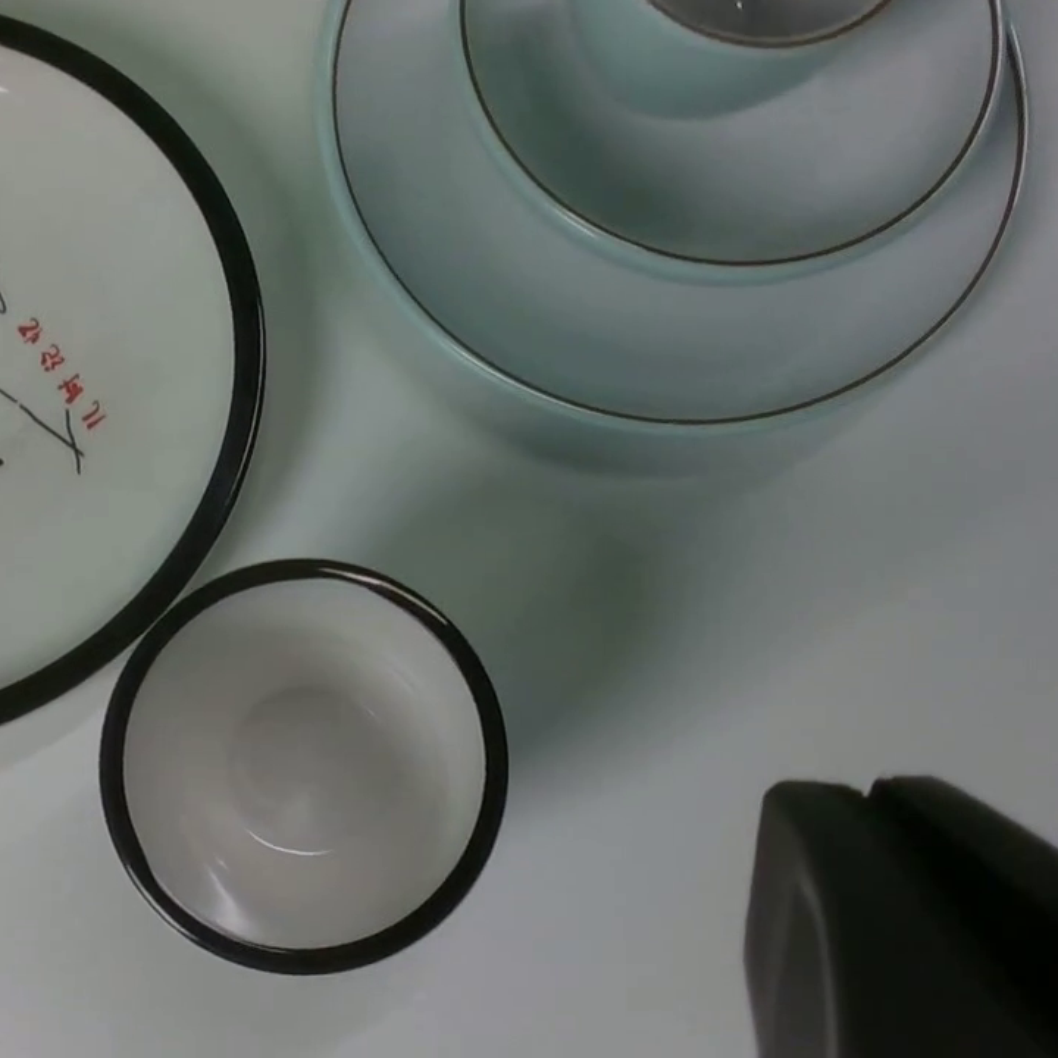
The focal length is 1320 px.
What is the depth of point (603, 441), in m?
0.341
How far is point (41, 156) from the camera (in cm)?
34.1
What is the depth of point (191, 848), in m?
0.256
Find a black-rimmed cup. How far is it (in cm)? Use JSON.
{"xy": [301, 732], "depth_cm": 31.5}
